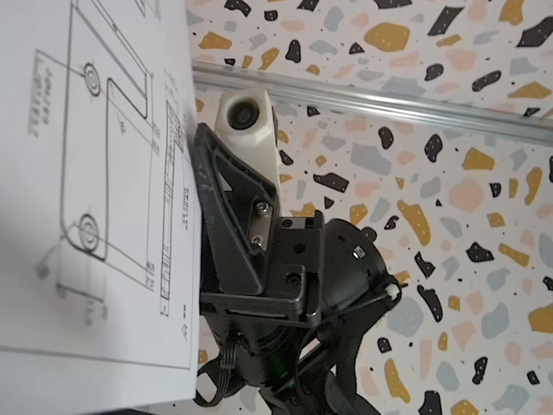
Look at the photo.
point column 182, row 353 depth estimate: 16.8 cm
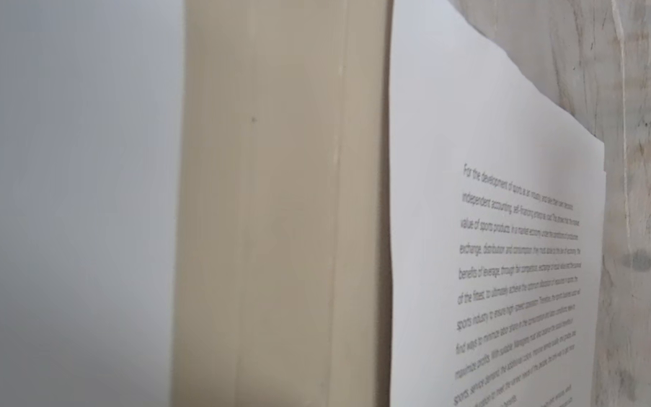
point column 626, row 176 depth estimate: 33.2 cm
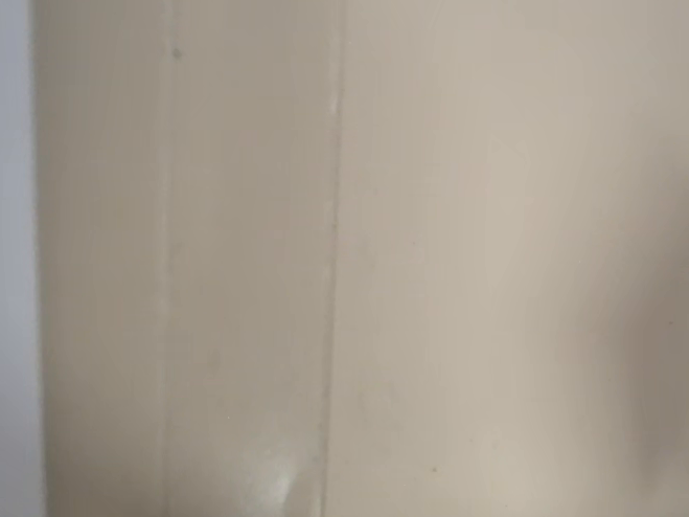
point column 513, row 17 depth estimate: 10.9 cm
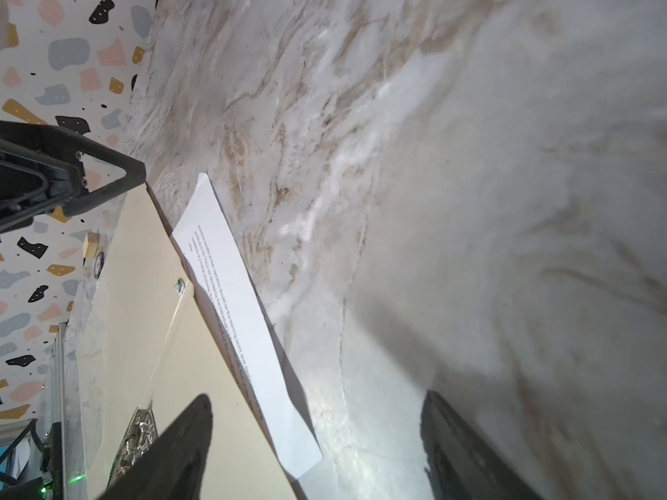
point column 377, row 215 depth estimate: 12.2 cm
